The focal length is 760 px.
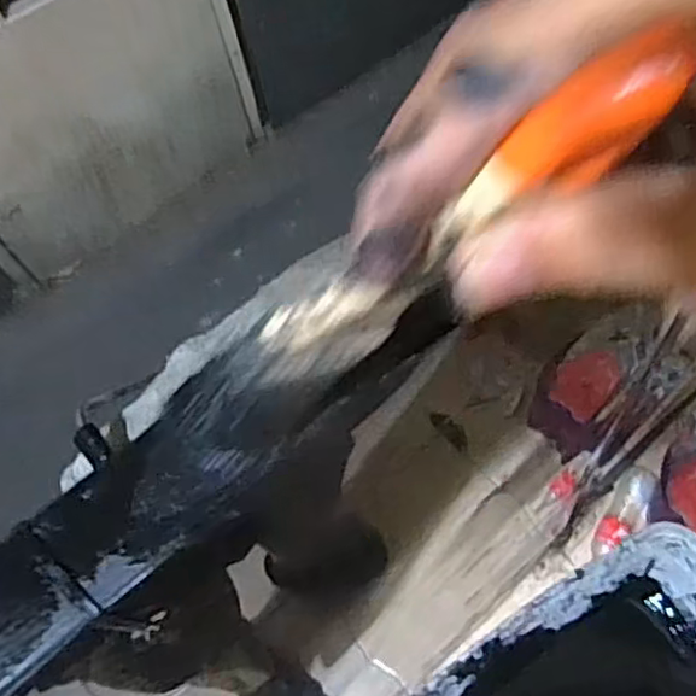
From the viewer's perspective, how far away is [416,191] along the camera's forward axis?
4.80 inches

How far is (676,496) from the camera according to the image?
4.019 feet

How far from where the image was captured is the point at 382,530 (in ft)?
3.805

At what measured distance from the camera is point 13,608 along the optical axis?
229 millimetres

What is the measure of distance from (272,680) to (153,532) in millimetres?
962

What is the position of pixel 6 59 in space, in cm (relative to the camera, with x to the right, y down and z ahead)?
(-64.6, -56.4, 155.4)

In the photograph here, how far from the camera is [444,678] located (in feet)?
0.952

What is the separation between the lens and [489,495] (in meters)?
1.161

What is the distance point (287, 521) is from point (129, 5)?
3.744 feet

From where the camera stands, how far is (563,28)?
10.1 centimetres

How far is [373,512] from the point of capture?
1.158m

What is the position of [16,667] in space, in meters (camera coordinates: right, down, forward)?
(-0.087, 0.086, 0.222)

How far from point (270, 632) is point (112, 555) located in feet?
3.187

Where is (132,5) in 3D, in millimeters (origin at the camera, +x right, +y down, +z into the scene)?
(-434, -718, 1626)

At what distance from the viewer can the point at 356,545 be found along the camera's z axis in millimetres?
1159

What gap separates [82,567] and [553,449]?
3.353 ft

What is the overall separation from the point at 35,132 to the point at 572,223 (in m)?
1.769
